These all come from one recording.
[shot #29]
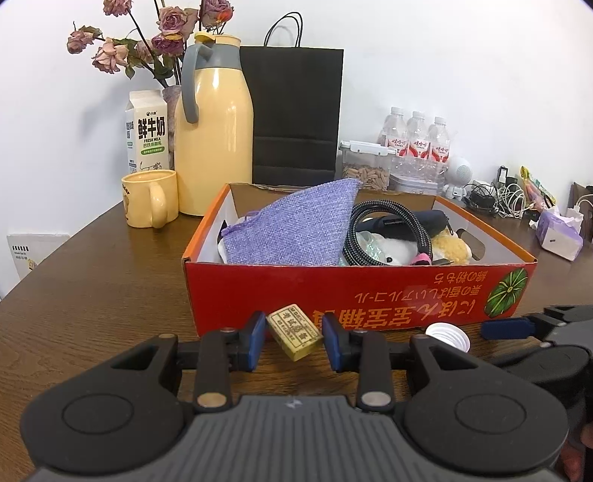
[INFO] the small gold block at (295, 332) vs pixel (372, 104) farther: pixel (372, 104)
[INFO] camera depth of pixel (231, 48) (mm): 380
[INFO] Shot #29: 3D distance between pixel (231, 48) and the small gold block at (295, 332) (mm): 453
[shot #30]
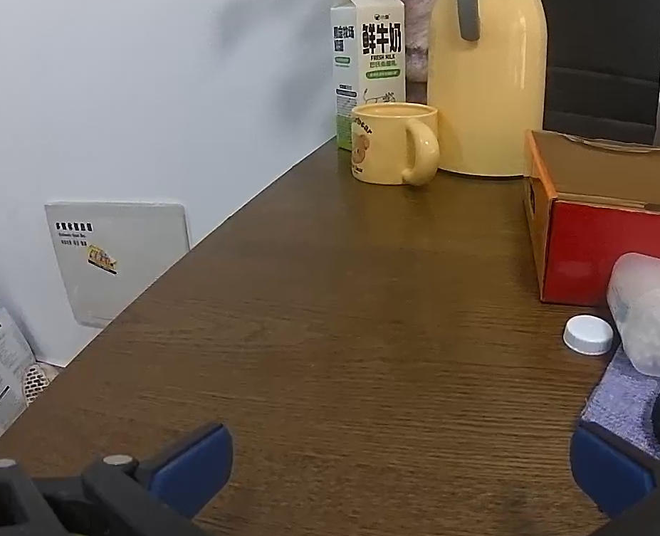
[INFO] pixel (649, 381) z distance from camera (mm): 231
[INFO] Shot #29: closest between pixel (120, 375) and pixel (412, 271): pixel (120, 375)
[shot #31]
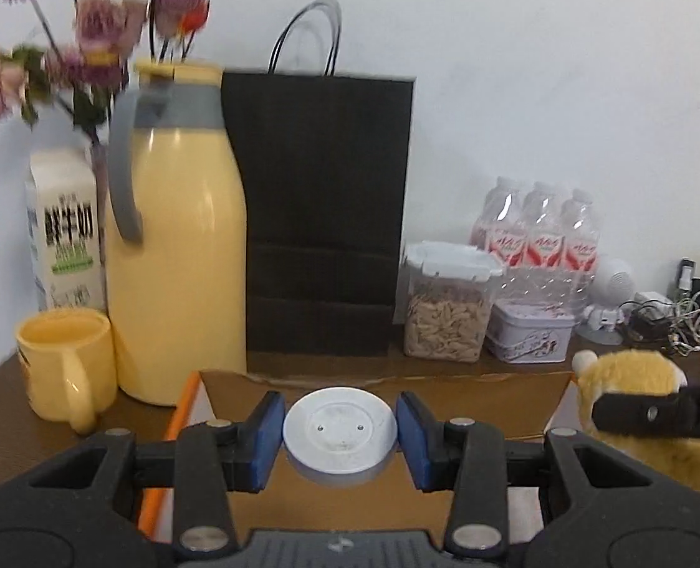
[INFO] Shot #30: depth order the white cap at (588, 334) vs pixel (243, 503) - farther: white cap at (588, 334)
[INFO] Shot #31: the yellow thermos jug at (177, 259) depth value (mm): 377
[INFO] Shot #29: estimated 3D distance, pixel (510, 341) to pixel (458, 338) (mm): 81
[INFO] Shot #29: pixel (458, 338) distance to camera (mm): 193
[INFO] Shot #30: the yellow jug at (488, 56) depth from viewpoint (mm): 523
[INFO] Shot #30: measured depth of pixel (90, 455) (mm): 236
